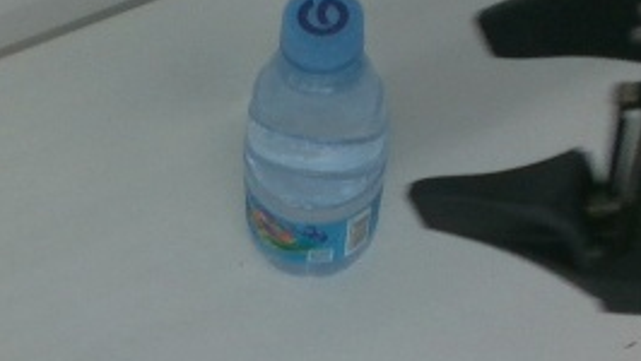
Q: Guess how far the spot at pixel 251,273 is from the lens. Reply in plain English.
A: The camera sees the spot at pixel 251,273 at a depth of 544 millimeters.
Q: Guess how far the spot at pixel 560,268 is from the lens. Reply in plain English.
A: The camera sees the spot at pixel 560,268 at a depth of 384 millimeters.
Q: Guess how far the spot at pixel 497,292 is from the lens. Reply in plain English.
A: The camera sees the spot at pixel 497,292 at a depth of 541 millimeters.
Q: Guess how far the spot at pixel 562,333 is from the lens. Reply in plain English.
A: The camera sees the spot at pixel 562,333 at a depth of 530 millimeters.
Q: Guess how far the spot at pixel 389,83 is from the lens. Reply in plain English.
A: The camera sees the spot at pixel 389,83 at a depth of 620 millimeters.
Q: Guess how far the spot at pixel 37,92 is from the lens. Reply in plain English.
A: The camera sees the spot at pixel 37,92 at a depth of 605 millimeters.
